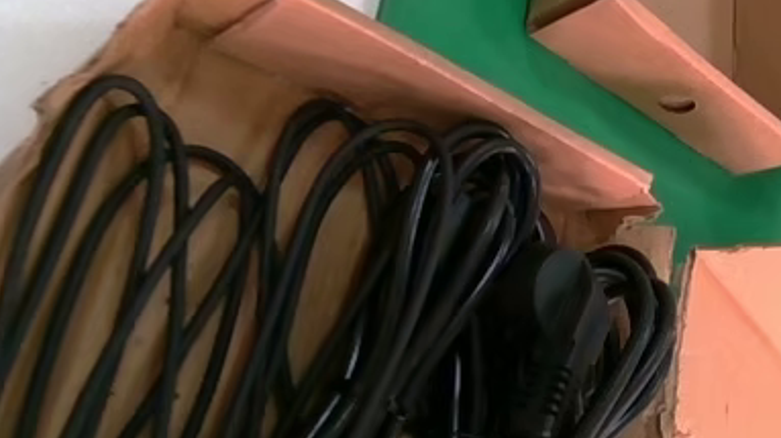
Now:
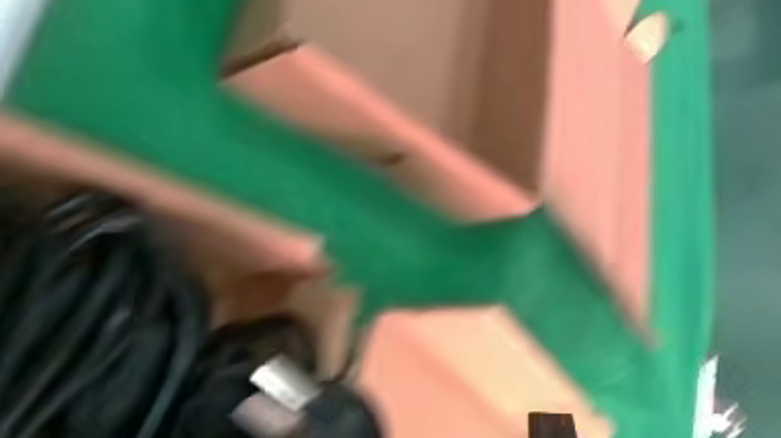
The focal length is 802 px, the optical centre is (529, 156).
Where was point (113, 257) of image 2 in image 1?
[500, 179]
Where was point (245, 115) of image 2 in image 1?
[552, 66]
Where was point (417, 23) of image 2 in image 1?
out of view
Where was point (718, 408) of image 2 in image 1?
out of view
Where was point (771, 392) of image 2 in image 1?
out of view
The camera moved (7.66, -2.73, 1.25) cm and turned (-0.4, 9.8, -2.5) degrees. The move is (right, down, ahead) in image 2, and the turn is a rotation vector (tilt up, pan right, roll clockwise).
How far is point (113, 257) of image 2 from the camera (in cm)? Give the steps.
Same point in image 1: (500, 179)
Lens distortion: small
Corrected for the turn = (500, 179) rotated by (0.4, -9.8, 2.5) degrees = (360, 169)
Parallax in x = 360 − 113 = 247 px
Pixels from centre = 360 − 529 = -169 px
Depth = (focal length × move right − pixels from centre × move ahead) ÷ parallax = (802 × 7.66 − (-169) × 1.25) ÷ 247 = (6143.32 − (-211.25)) ÷ 247 = 6354.57 ÷ 247 = 25.7 cm
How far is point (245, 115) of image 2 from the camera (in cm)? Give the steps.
Same point in image 1: (552, 66)
Lens distortion: small
Corrected for the turn = (552, 66) rotated by (0.4, -9.8, 2.5) degrees = (418, 58)
Parallax in x = 418 − 245 = 173 px
Pixels from centre = 418 − 529 = -111 px
Depth = (focal length × move right − pixels from centre × move ahead) ÷ parallax = (802 × 7.66 − (-111) × 1.25) ÷ 173 = (6143.32 − (-138.75)) ÷ 173 = 6282.07 ÷ 173 = 36.3 cm
